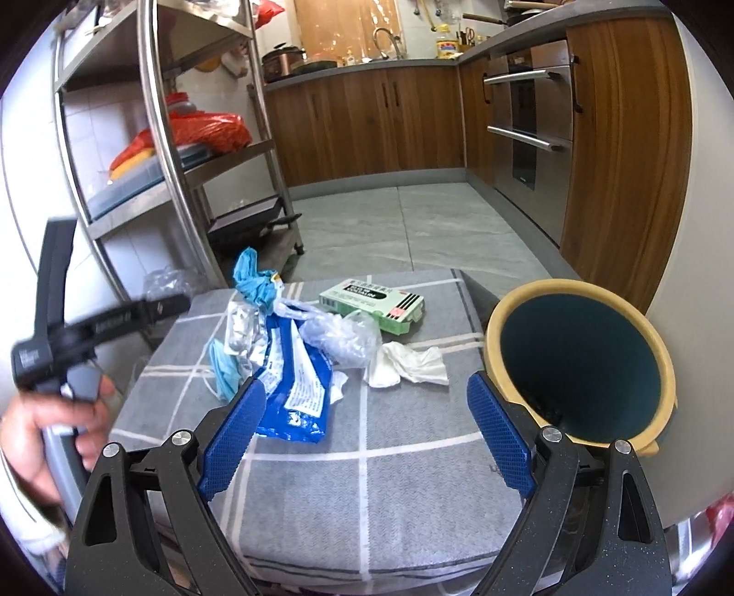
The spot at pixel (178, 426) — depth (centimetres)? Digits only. 26.8
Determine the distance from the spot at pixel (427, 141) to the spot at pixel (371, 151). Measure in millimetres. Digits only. 334
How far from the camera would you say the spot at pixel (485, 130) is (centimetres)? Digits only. 105.0
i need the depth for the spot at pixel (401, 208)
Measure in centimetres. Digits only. 131.6
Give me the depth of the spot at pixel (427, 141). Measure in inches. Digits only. 56.0
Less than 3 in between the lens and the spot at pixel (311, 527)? no
